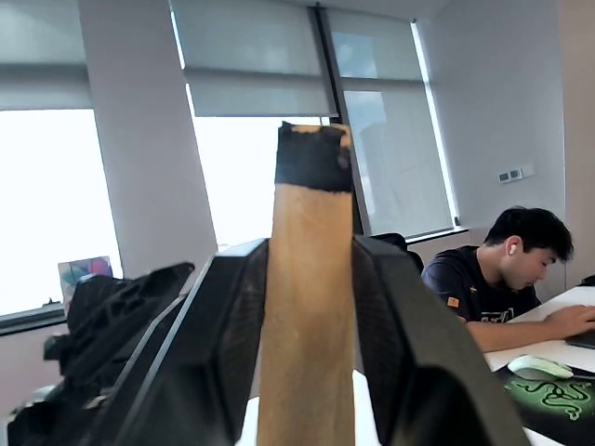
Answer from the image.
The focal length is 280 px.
camera depth of the black-capped wooden leg near 311,186 (mm) ... 93
point 273,385 camera depth (mm) ... 88
Euclidean point 157,150–the black-capped wooden leg near 311,186 (mm) ... 1663
